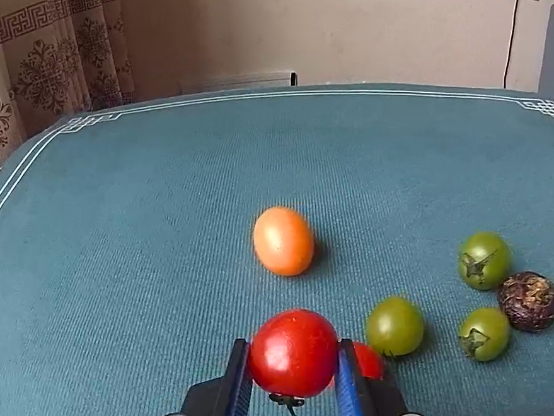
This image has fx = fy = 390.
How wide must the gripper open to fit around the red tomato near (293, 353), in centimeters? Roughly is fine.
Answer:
That'd be about 3 centimeters.
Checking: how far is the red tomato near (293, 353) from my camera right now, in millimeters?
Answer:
Looks like 107 millimeters.
